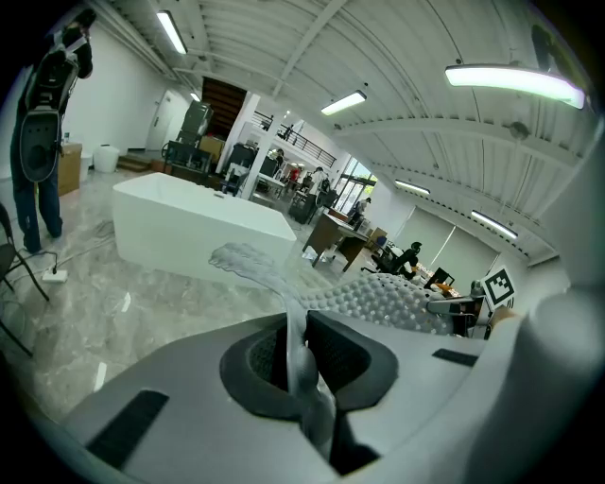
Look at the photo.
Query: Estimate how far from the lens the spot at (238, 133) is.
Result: 137.6 inches
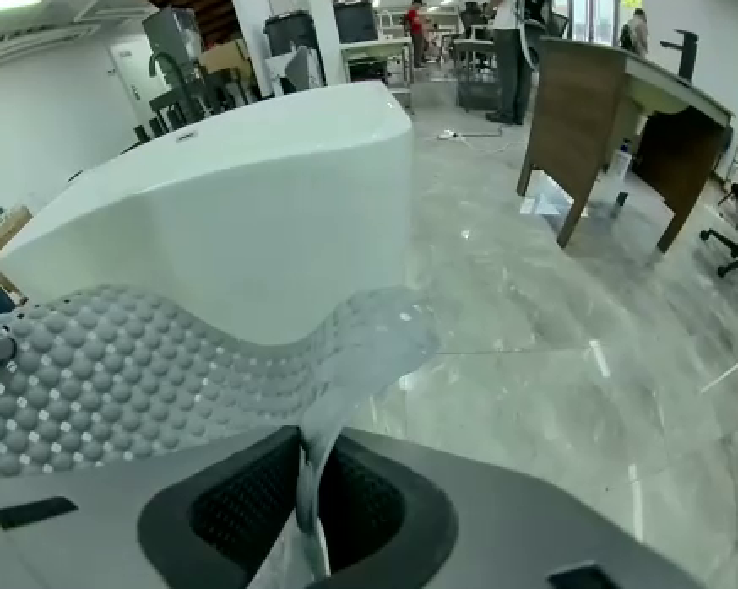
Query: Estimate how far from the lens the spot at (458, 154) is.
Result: 66.1 inches
